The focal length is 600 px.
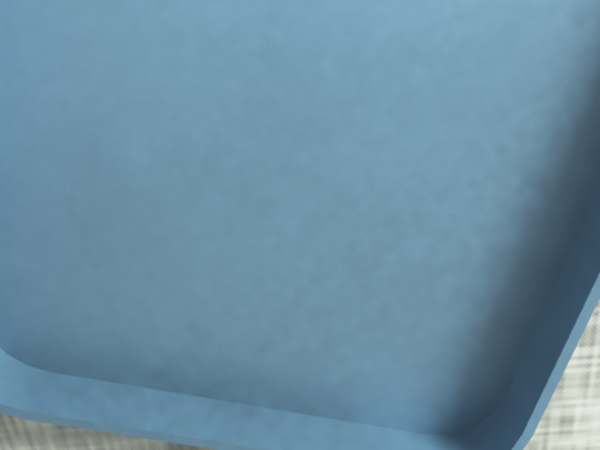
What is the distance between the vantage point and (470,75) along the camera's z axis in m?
0.215

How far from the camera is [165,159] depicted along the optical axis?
0.234 metres

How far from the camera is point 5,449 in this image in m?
0.308

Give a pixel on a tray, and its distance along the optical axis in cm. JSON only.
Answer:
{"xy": [306, 132], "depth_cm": 22.7}

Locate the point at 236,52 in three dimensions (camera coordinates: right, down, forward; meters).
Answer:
(-0.022, -0.062, 0.215)

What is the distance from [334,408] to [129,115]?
0.161 metres

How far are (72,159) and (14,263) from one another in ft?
0.183

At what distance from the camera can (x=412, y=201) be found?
23.8cm

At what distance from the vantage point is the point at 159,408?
0.275 metres

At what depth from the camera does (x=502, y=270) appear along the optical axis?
25.1 centimetres

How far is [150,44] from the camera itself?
21.5 cm

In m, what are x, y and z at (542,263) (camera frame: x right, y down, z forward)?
(0.102, 0.016, 0.249)

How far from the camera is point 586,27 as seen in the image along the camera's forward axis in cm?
20.6
